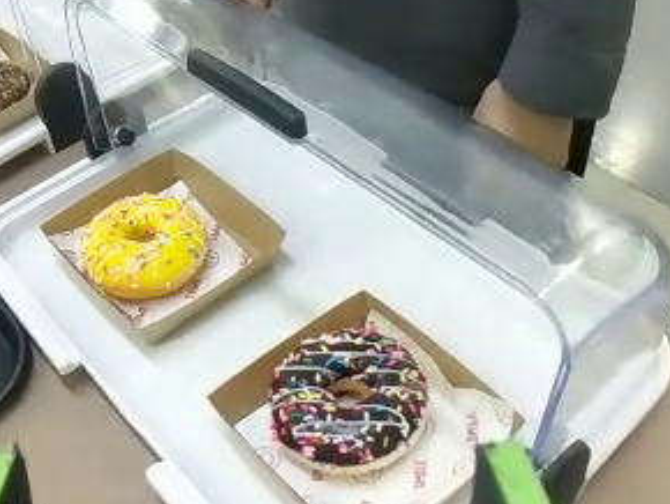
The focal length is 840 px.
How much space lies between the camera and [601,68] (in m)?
0.557

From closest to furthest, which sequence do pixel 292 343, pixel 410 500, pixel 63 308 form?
1. pixel 410 500
2. pixel 292 343
3. pixel 63 308

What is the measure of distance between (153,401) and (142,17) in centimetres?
24.4

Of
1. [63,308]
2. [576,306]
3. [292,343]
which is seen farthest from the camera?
[63,308]

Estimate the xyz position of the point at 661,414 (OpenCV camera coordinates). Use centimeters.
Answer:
(21.1, 10.5, 50.3)

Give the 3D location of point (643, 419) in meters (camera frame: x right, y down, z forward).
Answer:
(0.198, 0.107, 0.501)

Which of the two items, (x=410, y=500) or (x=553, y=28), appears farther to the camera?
(x=553, y=28)

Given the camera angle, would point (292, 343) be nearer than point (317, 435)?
No

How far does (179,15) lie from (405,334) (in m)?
0.247

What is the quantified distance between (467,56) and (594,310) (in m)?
0.353

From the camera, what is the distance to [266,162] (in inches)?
27.08

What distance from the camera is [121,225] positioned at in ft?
1.926

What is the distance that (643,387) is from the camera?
497mm

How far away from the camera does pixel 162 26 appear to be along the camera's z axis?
0.479 meters

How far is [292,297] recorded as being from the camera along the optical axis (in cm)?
58.2

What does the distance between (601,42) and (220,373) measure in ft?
1.118

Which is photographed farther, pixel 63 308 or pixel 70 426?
pixel 63 308

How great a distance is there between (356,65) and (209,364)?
0.706 ft

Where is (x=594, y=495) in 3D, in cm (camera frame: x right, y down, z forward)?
(15.7, 14.5, 46.9)

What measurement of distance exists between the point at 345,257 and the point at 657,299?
10.58 inches

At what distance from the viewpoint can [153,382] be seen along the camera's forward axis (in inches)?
20.86

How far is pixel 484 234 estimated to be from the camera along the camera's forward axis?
36.8 cm

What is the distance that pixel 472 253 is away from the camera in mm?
366
